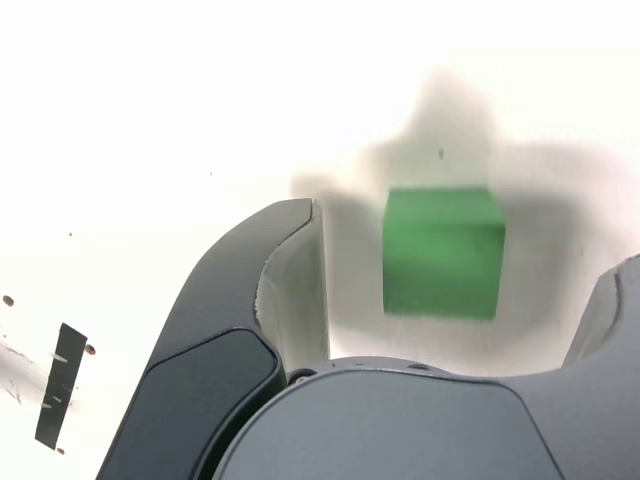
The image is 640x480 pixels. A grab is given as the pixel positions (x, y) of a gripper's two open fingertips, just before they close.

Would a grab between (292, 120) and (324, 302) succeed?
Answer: No

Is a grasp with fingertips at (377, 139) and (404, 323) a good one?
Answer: Yes

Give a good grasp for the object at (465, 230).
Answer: [[360, 239], [521, 242]]

